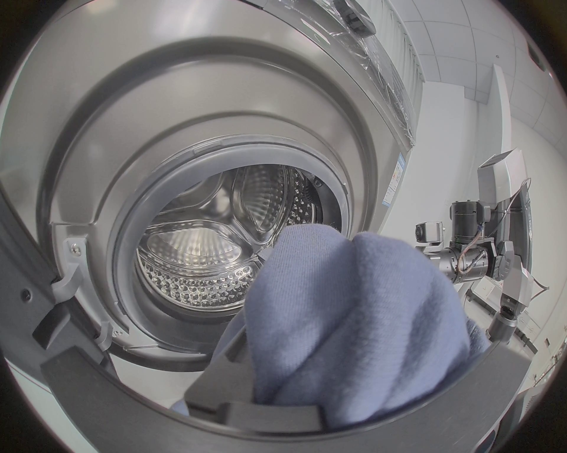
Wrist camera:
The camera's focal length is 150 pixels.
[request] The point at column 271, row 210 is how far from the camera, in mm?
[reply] 520 mm from the camera.
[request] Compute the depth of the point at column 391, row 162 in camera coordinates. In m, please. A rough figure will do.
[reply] It's roughly 0.23 m from the lens.
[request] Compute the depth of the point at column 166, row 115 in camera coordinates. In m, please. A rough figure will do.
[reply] It's roughly 0.07 m from the lens.
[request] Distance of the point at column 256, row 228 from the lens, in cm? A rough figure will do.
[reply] About 52 cm.
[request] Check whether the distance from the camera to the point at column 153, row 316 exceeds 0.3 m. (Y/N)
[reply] N
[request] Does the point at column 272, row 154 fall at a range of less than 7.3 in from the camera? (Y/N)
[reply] Y
